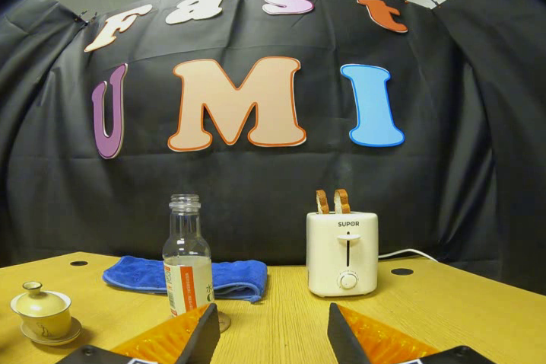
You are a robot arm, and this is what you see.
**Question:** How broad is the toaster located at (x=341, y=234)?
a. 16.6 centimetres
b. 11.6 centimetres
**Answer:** b. 11.6 centimetres

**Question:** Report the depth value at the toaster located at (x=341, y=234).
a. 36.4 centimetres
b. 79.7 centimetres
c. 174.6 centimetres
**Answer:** a. 36.4 centimetres

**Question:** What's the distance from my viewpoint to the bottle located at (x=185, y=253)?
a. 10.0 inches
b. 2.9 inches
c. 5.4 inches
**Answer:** a. 10.0 inches

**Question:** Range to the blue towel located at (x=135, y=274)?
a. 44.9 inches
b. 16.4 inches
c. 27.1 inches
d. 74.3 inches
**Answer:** b. 16.4 inches

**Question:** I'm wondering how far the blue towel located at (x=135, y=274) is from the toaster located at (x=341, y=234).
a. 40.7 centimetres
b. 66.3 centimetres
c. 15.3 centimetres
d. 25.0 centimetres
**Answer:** a. 40.7 centimetres

